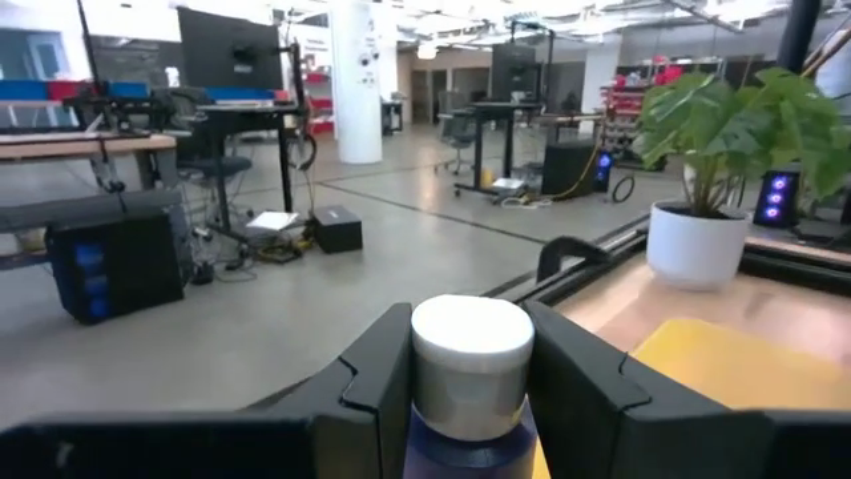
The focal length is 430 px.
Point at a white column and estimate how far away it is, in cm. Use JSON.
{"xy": [355, 52], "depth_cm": 490.5}
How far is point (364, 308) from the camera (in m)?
2.195
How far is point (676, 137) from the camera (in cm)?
41.7
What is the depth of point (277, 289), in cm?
239.9
